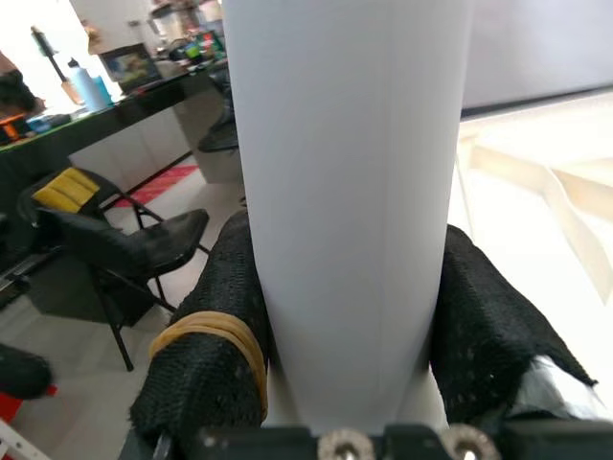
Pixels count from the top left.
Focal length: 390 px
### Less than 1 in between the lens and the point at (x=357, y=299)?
no

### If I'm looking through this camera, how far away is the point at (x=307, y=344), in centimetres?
It's about 6.7 cm away.

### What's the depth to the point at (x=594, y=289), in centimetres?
Looks like 24.5 cm.

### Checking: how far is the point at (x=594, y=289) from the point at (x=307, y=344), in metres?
Roughly 0.255 m in a straight line.

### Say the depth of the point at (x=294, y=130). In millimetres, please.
I'd estimate 55 mm.

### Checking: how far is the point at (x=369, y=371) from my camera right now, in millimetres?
I'd say 67 mm.

